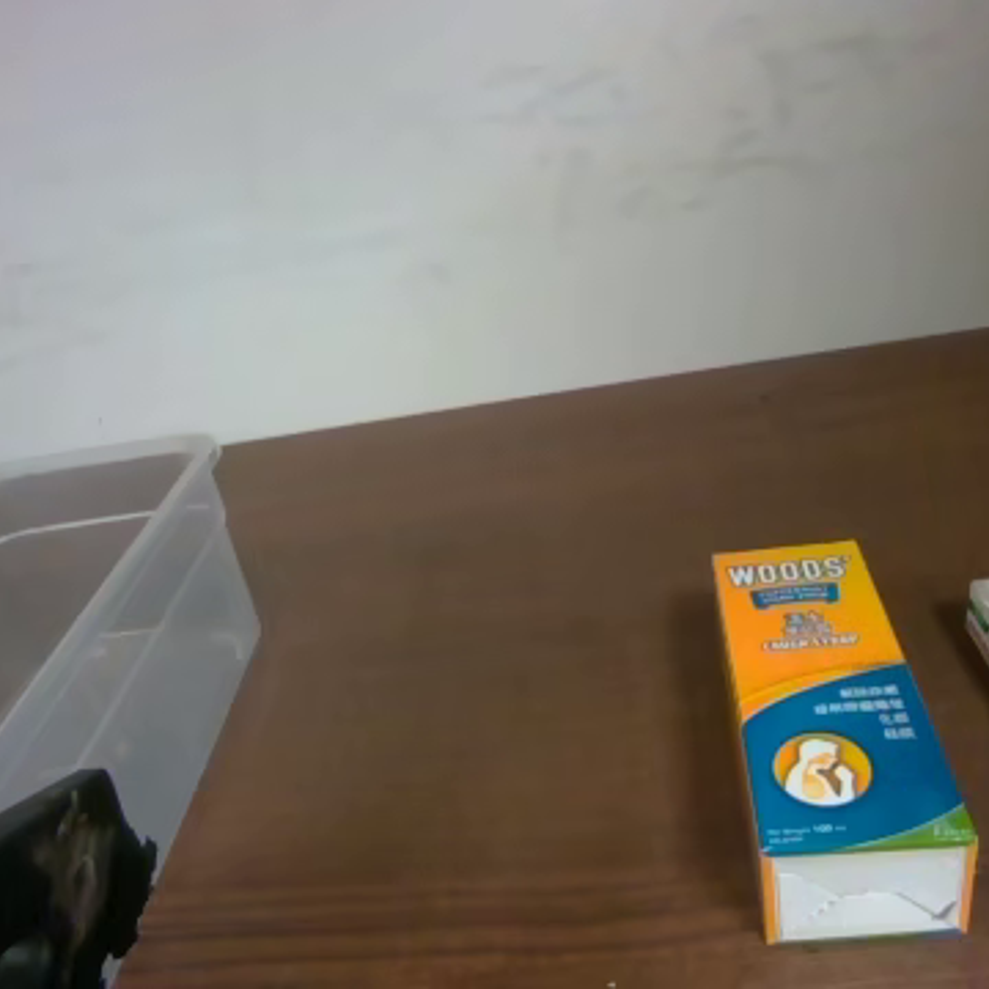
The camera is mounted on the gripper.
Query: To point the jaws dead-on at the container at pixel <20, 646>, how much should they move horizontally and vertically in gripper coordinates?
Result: Left: 25.8 cm, down: 17.3 cm
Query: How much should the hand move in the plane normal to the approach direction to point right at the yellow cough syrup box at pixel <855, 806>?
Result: Right: 8.1 cm, down: 10.5 cm
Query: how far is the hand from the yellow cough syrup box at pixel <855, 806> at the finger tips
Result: Approximately 17.3 cm
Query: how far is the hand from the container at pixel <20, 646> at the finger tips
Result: Approximately 42.0 cm
